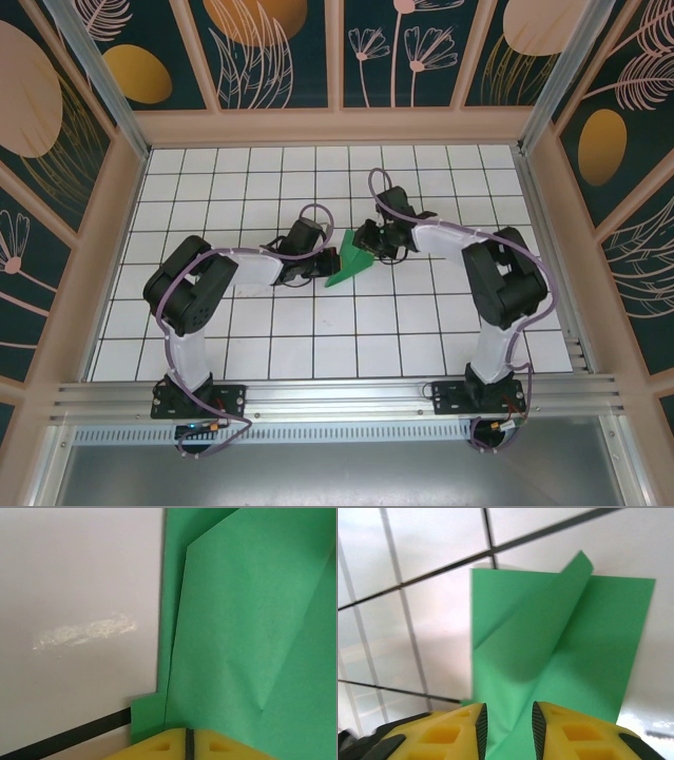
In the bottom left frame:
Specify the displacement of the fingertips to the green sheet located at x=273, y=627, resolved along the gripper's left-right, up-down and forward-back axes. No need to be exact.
3 centimetres right, 2 centimetres up, 3 centimetres forward
